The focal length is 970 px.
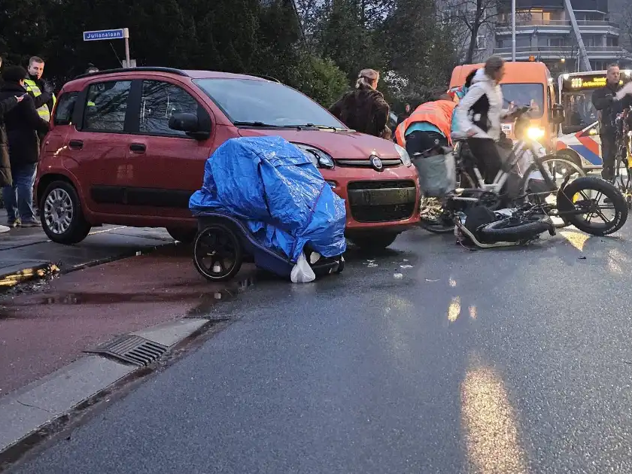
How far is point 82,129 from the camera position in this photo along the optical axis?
10.3 meters

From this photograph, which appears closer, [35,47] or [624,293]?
[624,293]

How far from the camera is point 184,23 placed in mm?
23859

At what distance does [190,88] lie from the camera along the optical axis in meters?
9.53

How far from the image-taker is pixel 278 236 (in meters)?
7.86

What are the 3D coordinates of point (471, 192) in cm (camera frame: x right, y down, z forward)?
(162, -47, 1007)

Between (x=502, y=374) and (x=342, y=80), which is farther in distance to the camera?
(x=342, y=80)

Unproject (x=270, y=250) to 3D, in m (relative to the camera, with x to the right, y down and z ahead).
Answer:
(-0.37, 0.11, 7.87)

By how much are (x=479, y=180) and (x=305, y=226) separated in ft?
11.3

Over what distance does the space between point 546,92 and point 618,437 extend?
56.9 feet

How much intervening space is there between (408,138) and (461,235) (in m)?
1.46

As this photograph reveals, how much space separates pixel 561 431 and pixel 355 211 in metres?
4.98

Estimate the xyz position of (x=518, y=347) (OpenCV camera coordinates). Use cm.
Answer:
(111, 61, 527)

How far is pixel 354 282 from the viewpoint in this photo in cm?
777

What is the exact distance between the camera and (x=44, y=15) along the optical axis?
76.5 ft

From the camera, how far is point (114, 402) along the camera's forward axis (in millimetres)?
4610

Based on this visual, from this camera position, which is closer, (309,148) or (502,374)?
(502,374)

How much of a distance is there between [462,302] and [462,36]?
4533cm

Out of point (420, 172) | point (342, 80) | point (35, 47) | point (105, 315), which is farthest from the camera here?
point (342, 80)

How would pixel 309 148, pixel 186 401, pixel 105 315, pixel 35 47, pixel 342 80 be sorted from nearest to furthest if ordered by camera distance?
pixel 186 401 < pixel 105 315 < pixel 309 148 < pixel 35 47 < pixel 342 80

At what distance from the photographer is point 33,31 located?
23099 millimetres

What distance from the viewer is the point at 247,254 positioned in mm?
7937

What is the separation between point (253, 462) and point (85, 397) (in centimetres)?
138
